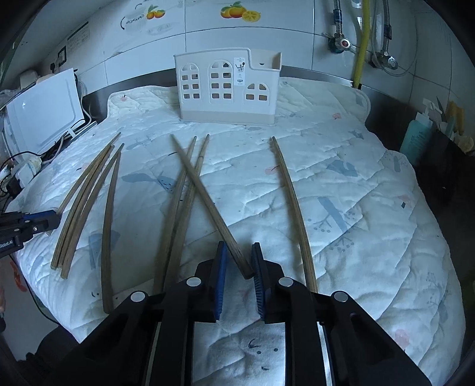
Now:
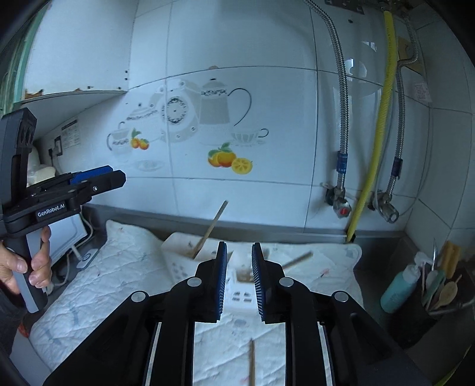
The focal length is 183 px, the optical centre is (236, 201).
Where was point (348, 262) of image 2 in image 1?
[358, 110]
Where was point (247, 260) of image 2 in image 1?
[260, 65]
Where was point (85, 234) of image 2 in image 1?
[84, 121]
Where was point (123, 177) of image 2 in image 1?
moved
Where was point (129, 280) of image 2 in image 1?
[128, 125]
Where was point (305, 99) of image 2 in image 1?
out of view
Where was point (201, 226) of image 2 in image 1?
hidden
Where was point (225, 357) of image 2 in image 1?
[241, 150]
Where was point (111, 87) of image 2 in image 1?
out of view
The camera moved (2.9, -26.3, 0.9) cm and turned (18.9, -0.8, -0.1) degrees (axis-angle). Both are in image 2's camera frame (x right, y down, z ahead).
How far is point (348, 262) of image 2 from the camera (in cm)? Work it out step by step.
Match in image 1: (358, 110)
Lens distortion: too large to triangulate
Depth by eye ≈ 39.1 cm
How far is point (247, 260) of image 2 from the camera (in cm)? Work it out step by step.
Match in image 1: (260, 65)
Lens distortion: too large to triangulate
Depth by eye ≈ 32.9 cm
